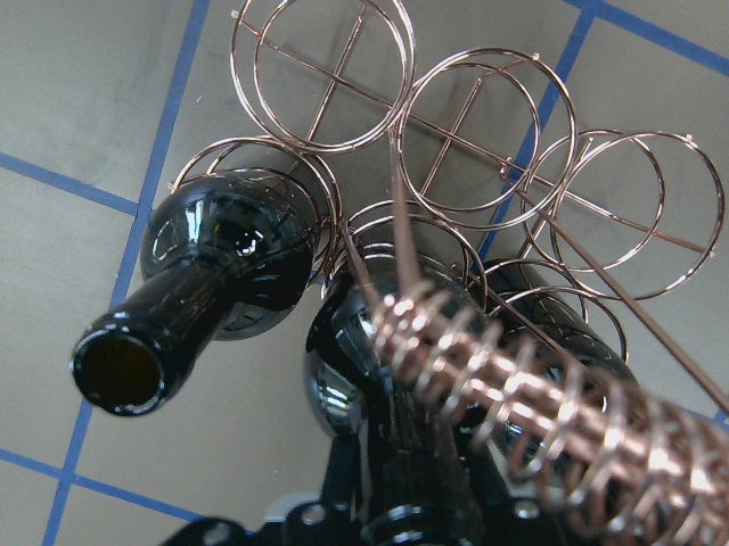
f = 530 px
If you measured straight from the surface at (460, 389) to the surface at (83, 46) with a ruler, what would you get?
Approximately 34.4 cm.

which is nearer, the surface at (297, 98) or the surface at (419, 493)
The surface at (419, 493).

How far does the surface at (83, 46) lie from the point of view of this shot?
Approximately 34.8 cm.

